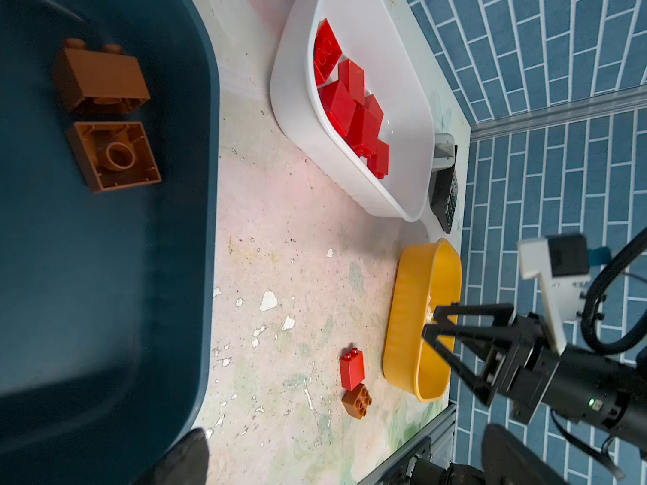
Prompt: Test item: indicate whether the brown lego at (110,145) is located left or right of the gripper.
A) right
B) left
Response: B)

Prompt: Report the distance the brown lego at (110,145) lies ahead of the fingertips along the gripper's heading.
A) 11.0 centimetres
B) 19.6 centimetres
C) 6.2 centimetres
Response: A)

